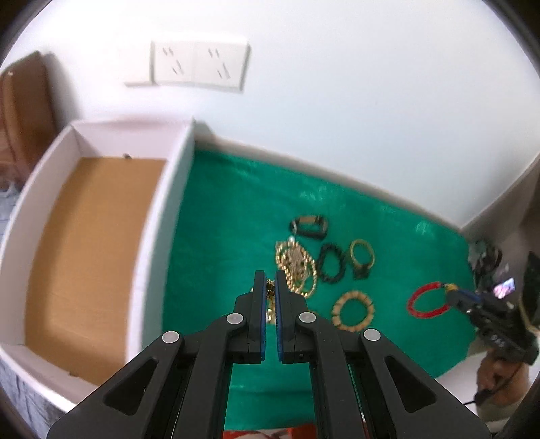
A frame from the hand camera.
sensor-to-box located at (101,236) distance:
11 inches
